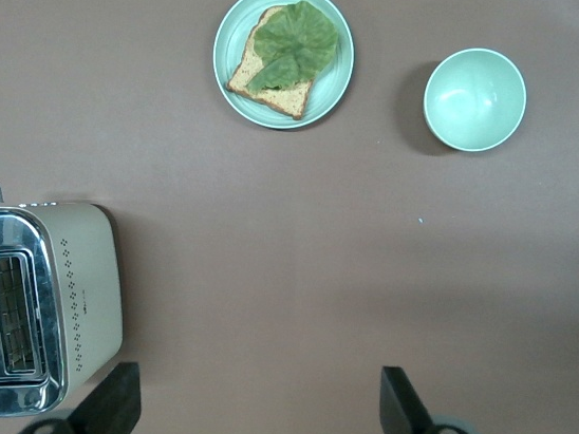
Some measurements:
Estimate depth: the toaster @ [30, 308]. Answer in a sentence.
The depth is 470 millimeters.
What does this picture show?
A view from above of a brownish-grey surface with a cream and chrome toaster, a plate holding bread and a green leaf, an empty mint-green bowl, and dark gripper fingers at the bottom edge.
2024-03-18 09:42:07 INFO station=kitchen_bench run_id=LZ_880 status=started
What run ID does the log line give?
The run ID in the log line is LZ_880.
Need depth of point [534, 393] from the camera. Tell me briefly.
Around 628 millimeters.
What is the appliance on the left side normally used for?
It is normally used for toasting slices of bread.
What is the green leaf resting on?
A slice of bread
